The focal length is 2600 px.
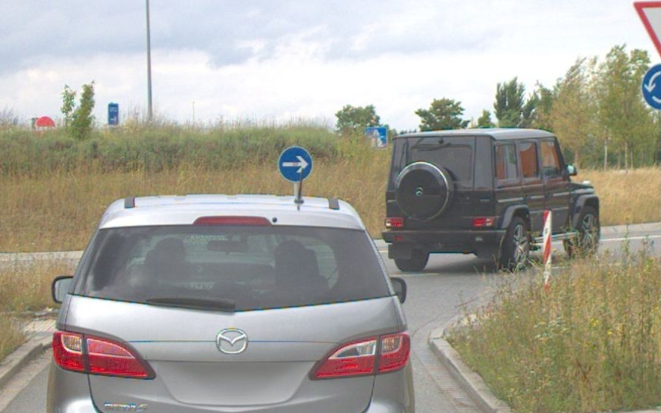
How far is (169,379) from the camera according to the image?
1150cm

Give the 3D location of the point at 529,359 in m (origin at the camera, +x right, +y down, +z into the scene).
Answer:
(1.50, 1.15, 19.61)

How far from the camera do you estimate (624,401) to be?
1767cm

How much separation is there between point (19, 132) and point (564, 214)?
830 inches

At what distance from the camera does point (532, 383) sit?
18104 mm

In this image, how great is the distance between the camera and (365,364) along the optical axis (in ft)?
38.2

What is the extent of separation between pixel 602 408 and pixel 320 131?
34582 mm

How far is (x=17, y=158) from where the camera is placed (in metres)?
49.0

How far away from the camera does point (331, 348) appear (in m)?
11.6

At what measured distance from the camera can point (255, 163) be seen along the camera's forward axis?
49626 millimetres

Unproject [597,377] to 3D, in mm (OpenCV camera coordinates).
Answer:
(1958, 1246, 19078)

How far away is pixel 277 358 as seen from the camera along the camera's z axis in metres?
11.6

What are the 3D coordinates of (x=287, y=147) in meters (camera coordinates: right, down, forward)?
(-0.84, -1.14, 50.56)

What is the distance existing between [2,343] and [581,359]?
194 inches

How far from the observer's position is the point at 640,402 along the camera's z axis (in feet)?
57.7
